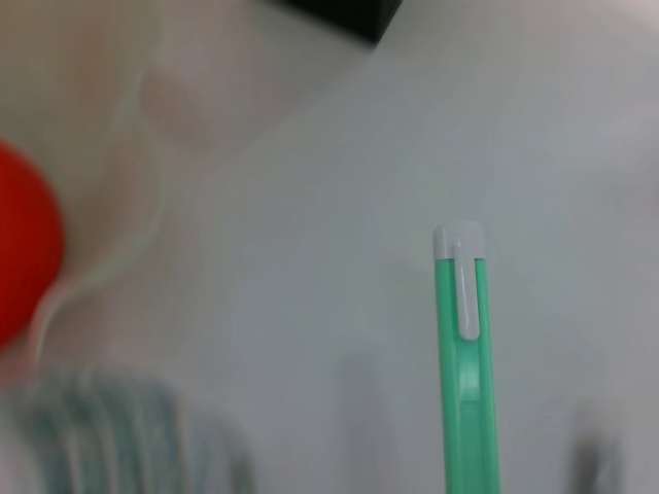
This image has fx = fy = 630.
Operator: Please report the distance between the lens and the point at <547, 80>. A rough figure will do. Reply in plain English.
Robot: From the lens, the point at <547, 80> is about 30 centimetres away.
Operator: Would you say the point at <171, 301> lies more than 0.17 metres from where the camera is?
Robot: yes
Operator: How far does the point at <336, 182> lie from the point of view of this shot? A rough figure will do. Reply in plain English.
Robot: The depth of the point at <336, 182> is 28 centimetres.
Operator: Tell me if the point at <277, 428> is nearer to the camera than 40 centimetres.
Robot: yes
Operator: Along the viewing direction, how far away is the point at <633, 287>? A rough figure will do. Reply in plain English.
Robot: The camera is separated from the point at <633, 287> by 27 centimetres.
